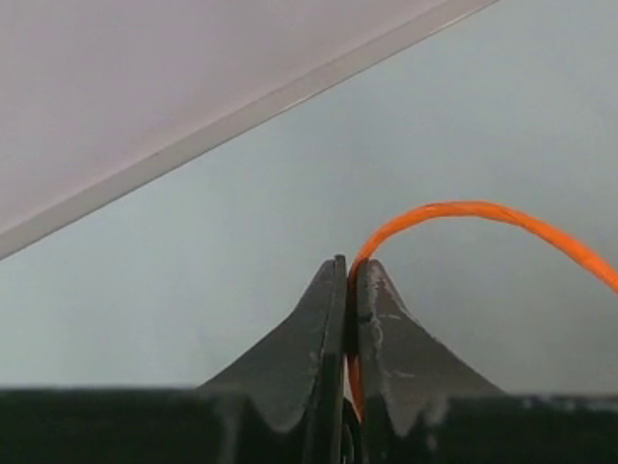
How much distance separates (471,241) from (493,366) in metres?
0.087

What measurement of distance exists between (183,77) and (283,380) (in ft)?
1.512

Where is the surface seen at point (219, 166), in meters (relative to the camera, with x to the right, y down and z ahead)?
(-0.072, -0.053, 0.541)

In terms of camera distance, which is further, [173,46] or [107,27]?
[173,46]

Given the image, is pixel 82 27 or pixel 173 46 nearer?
pixel 82 27

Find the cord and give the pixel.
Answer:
(353, 278)

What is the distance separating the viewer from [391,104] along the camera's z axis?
0.518 metres

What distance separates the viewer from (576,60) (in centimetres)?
48.8

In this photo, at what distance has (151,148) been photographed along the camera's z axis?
56.6 centimetres

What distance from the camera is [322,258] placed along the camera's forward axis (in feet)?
1.601

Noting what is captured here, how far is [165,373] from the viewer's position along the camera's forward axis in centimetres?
49.0

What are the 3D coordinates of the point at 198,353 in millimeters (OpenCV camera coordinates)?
(-78, 86, 488)

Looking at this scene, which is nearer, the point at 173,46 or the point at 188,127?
the point at 173,46

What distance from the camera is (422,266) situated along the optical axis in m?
0.464

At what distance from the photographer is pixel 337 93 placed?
21.07 inches

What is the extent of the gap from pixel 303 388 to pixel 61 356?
0.482 m

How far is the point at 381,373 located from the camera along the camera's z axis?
0.083 meters

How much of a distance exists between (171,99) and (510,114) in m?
0.264
